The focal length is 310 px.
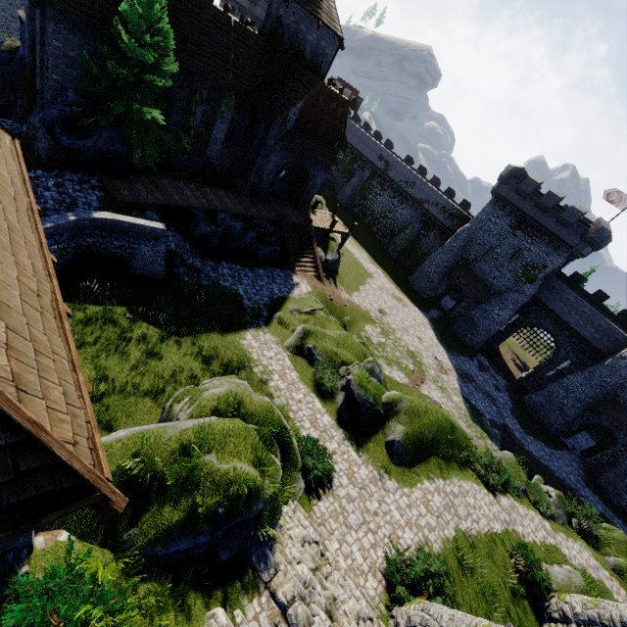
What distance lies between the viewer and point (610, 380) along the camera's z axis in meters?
29.8

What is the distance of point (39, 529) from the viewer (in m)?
5.76

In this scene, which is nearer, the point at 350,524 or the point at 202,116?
the point at 350,524

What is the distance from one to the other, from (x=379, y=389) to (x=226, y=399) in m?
8.47

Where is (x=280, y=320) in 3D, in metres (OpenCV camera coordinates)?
(-1.99, 0.45, 19.00)

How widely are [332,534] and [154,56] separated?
73.5 feet

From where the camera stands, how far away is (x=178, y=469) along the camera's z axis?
23.1 ft

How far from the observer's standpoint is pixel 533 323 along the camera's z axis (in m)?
36.6

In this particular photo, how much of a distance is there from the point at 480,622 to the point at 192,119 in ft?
90.2

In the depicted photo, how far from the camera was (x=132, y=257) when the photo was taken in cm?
1527

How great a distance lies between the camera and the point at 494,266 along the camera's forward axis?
36.1 metres

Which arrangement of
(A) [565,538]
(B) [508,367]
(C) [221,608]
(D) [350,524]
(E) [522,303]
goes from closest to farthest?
(C) [221,608], (D) [350,524], (A) [565,538], (E) [522,303], (B) [508,367]

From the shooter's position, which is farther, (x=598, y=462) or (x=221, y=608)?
(x=598, y=462)

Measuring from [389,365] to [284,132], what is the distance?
1920cm

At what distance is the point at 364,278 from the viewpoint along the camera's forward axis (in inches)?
1385

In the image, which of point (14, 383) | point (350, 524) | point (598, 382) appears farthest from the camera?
point (598, 382)

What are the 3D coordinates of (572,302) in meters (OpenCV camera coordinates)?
(27.90, -1.21, 33.75)

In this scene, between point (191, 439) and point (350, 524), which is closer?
point (191, 439)

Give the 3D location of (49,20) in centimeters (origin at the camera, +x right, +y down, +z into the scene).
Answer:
(-1229, -1366, 1459)

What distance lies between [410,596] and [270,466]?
272 inches

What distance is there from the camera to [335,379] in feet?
54.4

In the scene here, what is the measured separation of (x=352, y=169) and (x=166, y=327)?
1830 inches

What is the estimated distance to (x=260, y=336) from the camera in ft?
56.7
